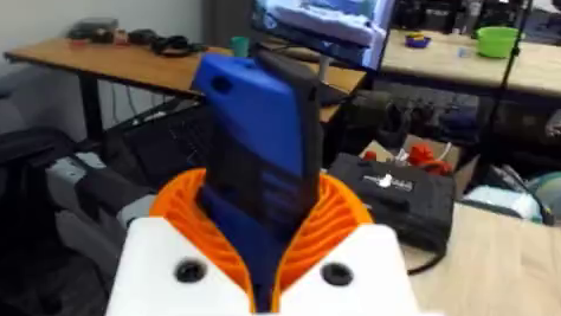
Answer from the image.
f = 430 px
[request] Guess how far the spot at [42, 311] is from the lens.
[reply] Roughly 1.81 meters.
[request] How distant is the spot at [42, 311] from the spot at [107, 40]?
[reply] Roughly 1.43 meters.
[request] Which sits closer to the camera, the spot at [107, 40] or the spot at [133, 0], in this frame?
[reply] The spot at [107, 40].
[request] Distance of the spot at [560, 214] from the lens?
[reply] Roughly 1.08 meters.
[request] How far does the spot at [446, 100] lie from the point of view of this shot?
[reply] Roughly 3.62 meters.
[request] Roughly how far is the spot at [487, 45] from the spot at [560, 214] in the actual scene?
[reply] Roughly 1.55 meters.
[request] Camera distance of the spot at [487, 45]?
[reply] Roughly 2.37 meters.
